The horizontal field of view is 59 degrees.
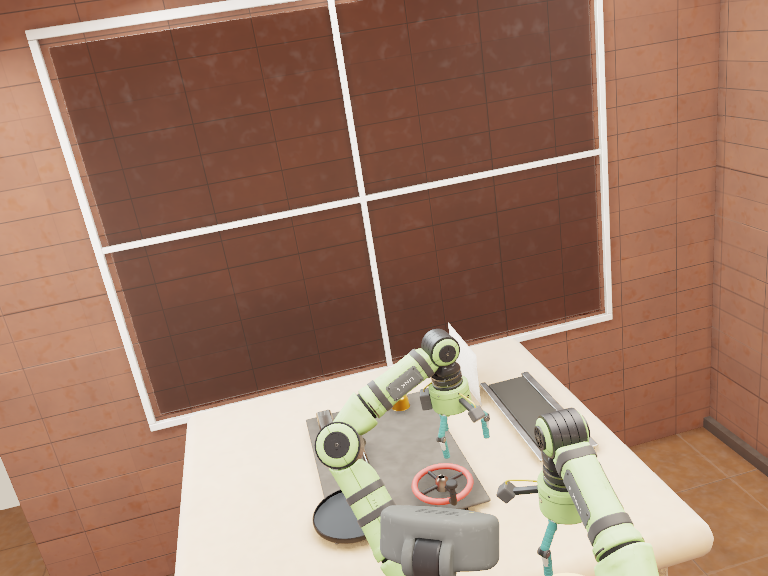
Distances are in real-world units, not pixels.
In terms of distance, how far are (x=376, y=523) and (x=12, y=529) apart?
3.38m

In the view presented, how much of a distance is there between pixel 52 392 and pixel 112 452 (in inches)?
14.79

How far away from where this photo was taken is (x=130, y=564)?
321.6 cm

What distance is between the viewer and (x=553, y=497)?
3.332 ft

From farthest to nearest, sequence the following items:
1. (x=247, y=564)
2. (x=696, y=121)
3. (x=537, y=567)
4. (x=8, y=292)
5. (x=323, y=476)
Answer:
(x=696, y=121) → (x=8, y=292) → (x=323, y=476) → (x=247, y=564) → (x=537, y=567)

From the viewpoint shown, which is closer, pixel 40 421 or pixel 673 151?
pixel 40 421

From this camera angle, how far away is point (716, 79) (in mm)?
3094

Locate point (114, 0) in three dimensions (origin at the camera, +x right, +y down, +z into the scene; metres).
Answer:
(-0.970, -1.035, 2.462)

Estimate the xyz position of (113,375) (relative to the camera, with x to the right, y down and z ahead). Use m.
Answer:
(-1.149, 0.372, 2.905)

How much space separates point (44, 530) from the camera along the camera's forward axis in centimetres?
306.2

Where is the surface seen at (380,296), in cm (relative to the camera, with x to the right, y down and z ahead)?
(-1.6, 3.8, 304.6)

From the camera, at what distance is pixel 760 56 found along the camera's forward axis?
2.83 meters

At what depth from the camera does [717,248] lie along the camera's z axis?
11.026 ft

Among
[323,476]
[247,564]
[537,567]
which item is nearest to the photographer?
[537,567]

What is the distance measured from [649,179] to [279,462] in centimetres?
218.4

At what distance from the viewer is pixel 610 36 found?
9.575ft

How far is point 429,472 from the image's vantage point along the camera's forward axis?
179.9cm

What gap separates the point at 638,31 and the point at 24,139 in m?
2.52

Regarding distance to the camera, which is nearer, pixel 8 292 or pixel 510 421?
pixel 510 421

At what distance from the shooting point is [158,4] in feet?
8.19

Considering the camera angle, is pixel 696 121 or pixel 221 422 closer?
pixel 221 422

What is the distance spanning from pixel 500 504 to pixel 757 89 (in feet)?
7.29

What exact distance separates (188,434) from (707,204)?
2.59m
